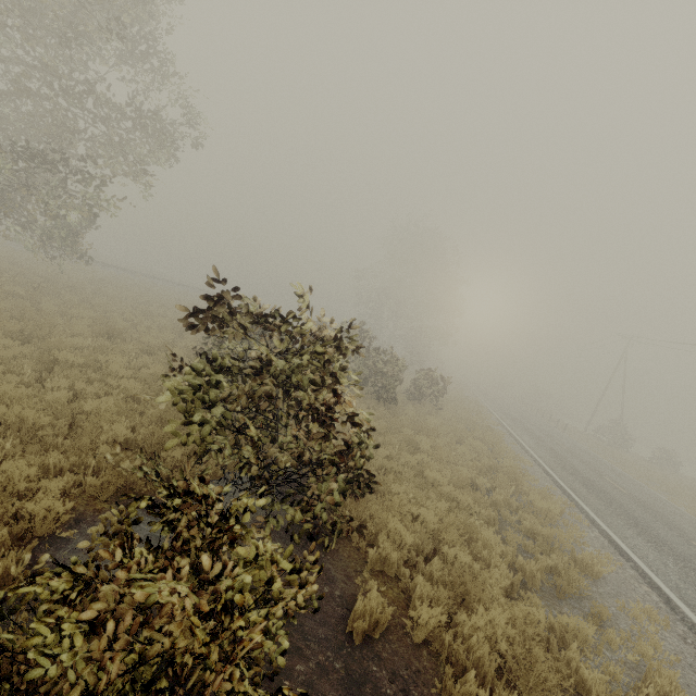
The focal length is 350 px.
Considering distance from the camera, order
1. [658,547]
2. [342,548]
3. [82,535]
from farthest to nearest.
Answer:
[658,547], [342,548], [82,535]

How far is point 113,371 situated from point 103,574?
7.76 meters

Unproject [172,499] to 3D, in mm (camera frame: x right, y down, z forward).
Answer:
(-1403, 1212, 2779)

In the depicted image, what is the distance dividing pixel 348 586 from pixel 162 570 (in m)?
4.12

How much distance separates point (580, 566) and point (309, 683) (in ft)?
22.7

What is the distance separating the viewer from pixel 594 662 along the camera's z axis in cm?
507

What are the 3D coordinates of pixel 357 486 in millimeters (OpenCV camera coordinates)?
(161, 2419, 6070)

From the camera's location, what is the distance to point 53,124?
1377 cm

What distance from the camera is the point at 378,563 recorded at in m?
5.70

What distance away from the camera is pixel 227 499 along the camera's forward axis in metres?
6.22

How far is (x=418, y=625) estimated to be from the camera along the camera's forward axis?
4664 millimetres

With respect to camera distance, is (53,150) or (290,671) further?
(53,150)

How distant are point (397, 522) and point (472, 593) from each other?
1.47m

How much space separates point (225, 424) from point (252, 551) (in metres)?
2.23

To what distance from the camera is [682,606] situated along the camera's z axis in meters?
7.32

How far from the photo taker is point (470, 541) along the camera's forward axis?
23.4 feet

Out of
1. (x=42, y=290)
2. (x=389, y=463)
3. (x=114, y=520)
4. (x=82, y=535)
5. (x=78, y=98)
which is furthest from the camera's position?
(x=42, y=290)

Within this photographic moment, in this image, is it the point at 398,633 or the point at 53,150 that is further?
the point at 53,150

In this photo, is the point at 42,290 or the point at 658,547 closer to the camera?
the point at 658,547

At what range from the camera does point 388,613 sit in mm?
4336

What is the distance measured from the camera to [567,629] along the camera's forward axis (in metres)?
5.24
